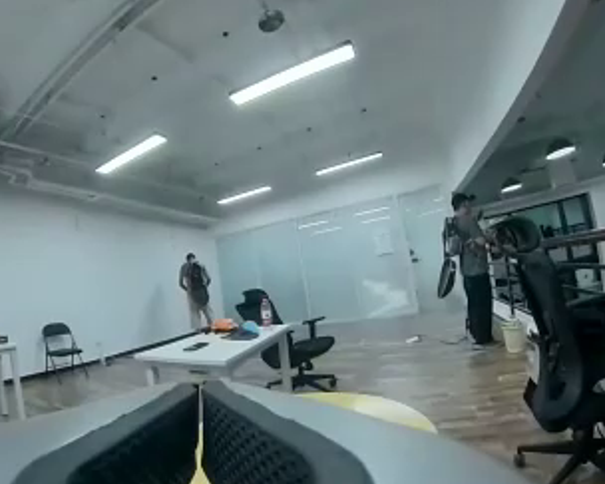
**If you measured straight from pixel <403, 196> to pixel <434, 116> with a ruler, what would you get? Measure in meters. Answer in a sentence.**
Taking depth into account, pixel <403, 196> and pixel <434, 116> are 1.64m apart.

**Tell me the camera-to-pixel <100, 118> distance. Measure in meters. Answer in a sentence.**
In this image, the depth of pixel <100, 118> is roughly 3.48m.

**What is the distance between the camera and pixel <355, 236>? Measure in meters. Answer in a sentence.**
The z-distance from the camera to pixel <355, 236> is 6.54m.

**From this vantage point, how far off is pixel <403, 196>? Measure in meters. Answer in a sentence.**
The camera sees pixel <403, 196> at a depth of 6.30m.

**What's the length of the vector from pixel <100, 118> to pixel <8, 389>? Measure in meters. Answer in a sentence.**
Taking depth into account, pixel <100, 118> and pixel <8, 389> are 4.00m apart.

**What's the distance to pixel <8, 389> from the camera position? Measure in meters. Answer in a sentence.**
In camera coordinates, pixel <8, 389> has a depth of 2.30m.

